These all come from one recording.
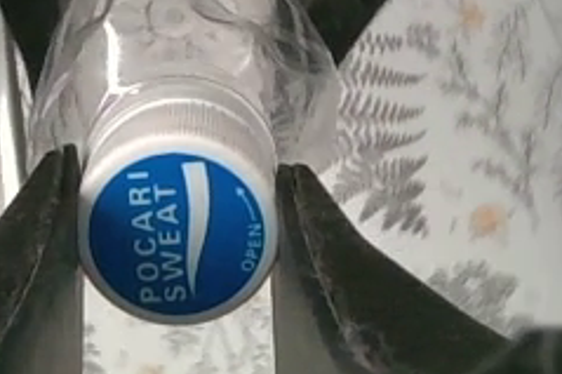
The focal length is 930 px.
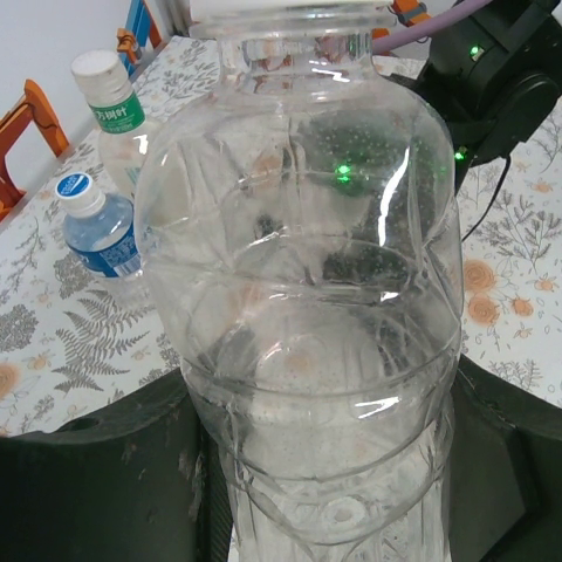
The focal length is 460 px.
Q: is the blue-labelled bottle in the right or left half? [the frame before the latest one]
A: Left
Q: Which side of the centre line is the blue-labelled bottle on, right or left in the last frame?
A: Left
